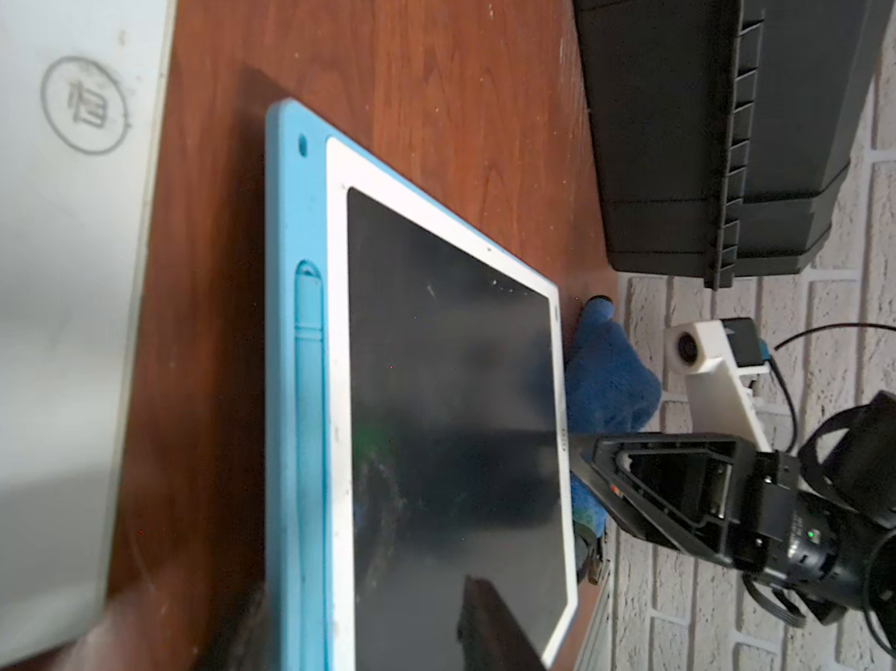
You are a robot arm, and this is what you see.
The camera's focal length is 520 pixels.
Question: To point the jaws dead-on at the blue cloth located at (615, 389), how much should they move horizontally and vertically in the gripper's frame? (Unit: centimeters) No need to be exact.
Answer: right by 17 cm, then down by 13 cm

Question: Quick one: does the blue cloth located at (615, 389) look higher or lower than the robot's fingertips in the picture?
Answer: higher

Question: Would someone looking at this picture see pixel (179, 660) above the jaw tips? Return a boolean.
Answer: false

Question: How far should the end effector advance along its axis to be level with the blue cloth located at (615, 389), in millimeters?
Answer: 247 mm

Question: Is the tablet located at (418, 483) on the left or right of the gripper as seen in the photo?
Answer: right

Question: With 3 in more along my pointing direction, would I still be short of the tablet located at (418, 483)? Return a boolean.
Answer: false

